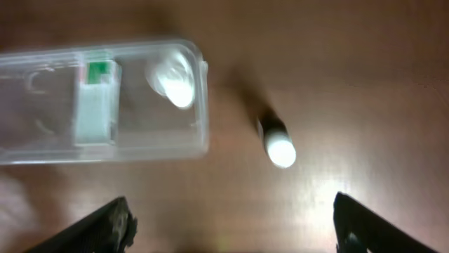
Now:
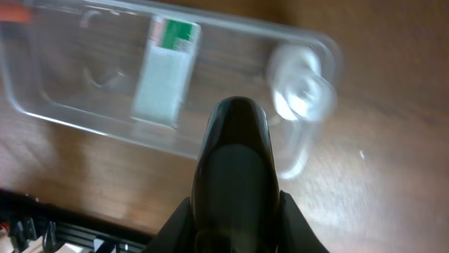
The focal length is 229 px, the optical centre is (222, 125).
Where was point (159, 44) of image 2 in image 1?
[85, 82]
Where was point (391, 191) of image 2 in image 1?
[315, 151]
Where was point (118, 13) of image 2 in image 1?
[53, 69]
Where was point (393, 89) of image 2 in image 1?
[278, 69]
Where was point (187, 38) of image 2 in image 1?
[106, 72]
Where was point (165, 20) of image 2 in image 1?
[87, 64]
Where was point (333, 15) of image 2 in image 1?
[212, 27]
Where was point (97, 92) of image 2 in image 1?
[52, 138]
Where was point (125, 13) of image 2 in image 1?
[59, 67]
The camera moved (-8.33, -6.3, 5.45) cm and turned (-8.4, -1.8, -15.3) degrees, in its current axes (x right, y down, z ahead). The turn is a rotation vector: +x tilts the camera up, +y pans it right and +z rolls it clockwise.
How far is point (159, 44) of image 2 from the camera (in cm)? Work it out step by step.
Match in image 1: (85, 82)
Lens distortion: small
Without the rotation = (85, 82) rotated by (8.4, 1.8, 15.3) degrees = (109, 12)
Parallax in x = 109 - 159 = -50 px
Pixels from centre = 109 - 222 = -113 px
Depth = (focal length * move right - pixels from centre * move ahead) / parallax = (229 * (-8.33) - (-113) * 5.45) / (-50) = (-1907.57 - (-615.85)) / (-50) = -1291.72 / (-50) = 25.8 cm
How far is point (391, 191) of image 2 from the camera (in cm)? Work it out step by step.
Match in image 1: (315, 151)
Lens distortion: small
Without the rotation = (315, 151) rotated by (8.4, 1.8, 15.3) degrees = (316, 142)
Parallax in x = 316 - 391 = -75 px
Pixels from centre = 316 - 222 = 94 px
Depth = (focal length * move right - pixels from centre * move ahead) / parallax = (229 * (-8.33) - 94 * 5.45) / (-75) = (-1907.57 - 512.3) / (-75) = -2419.87 / (-75) = 32.3 cm
